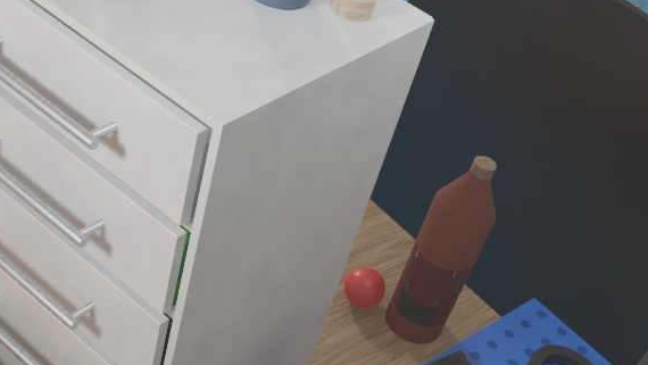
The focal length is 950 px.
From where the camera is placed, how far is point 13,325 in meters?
1.049

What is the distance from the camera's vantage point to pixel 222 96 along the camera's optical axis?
756 mm

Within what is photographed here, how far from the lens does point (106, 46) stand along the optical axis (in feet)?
2.546

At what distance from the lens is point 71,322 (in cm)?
89.8

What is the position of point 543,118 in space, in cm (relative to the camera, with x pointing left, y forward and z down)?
(-38.3, 166.0, -11.1)

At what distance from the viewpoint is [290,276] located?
1026 millimetres

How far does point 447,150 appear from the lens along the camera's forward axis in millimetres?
1846

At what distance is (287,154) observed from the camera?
2.772 ft

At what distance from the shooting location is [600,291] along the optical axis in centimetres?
167.3

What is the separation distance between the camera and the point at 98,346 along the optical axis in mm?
951
